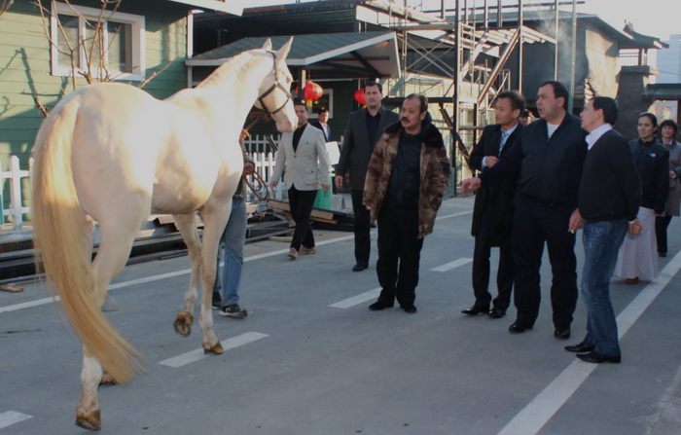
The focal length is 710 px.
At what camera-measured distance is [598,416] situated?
160 inches

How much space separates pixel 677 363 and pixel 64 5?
1119 cm

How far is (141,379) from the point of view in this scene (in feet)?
15.1

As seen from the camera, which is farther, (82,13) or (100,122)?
(82,13)

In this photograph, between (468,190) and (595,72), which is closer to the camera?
(468,190)

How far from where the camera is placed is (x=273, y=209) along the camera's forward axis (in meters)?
11.9

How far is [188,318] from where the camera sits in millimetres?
5176

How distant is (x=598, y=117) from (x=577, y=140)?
0.41 m

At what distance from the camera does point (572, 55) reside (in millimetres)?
24312

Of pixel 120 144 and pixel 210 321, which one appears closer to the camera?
pixel 120 144

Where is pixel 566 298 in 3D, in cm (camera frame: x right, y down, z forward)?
(181, 65, 571)

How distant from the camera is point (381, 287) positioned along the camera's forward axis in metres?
7.05

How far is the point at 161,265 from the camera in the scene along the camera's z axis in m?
8.75

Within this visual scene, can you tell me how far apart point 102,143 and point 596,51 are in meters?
31.6

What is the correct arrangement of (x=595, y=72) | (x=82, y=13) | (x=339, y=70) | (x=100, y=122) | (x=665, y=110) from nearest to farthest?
(x=100, y=122) < (x=82, y=13) < (x=339, y=70) < (x=595, y=72) < (x=665, y=110)

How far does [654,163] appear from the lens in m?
8.32

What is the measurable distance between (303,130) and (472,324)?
419cm

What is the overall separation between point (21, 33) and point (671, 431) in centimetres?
1145

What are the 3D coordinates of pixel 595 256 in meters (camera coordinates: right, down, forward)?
(1.82, 0.28, 5.09)

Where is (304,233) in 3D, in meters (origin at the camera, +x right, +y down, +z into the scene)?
(-0.47, 0.20, 9.25)

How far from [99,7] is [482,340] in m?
10.1

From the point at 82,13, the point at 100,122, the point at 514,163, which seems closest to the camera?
the point at 100,122

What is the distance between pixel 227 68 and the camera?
17.7 feet
